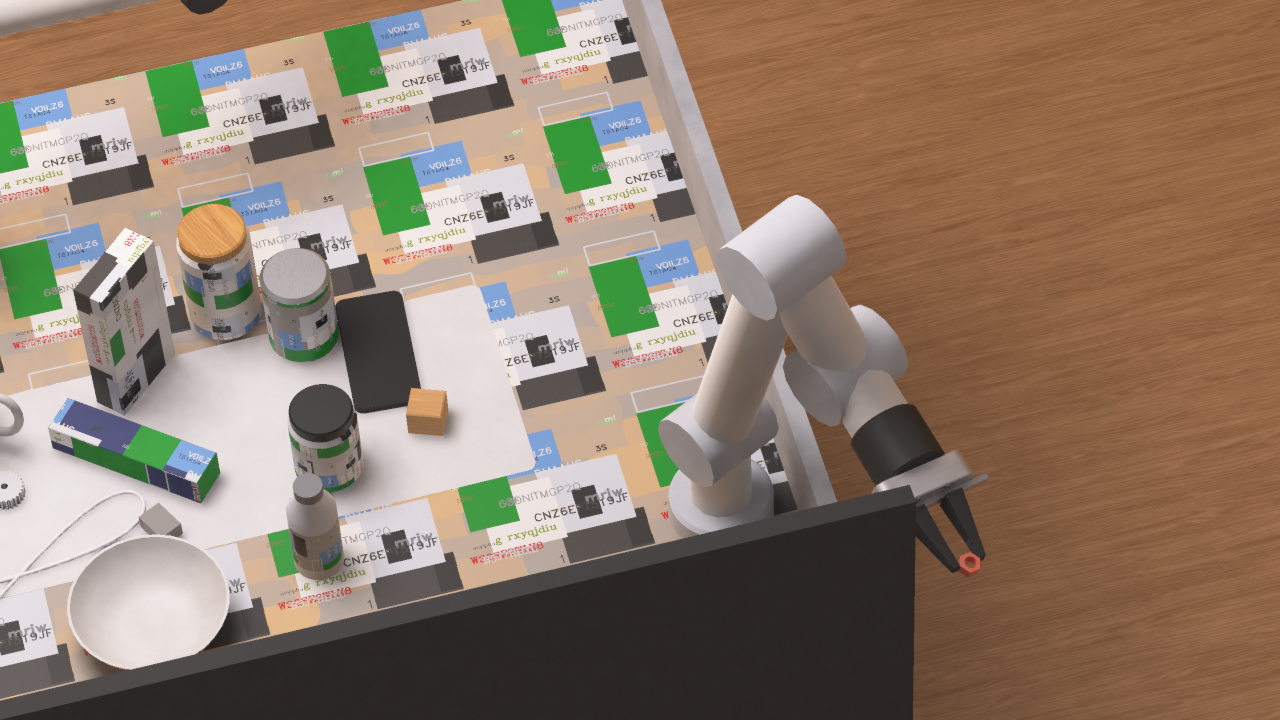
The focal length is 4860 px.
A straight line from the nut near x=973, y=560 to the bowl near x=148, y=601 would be 2.9 feet long.
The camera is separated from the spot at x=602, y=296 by 17.0 feet.
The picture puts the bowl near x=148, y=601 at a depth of 16.3 feet.
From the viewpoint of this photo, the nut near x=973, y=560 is 15.2 feet away.
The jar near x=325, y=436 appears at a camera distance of 16.3 feet.
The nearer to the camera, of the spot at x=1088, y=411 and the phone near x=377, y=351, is the phone near x=377, y=351.
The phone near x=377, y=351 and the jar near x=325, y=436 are 0.7 feet apart.
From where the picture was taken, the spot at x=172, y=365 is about 16.9 feet away.
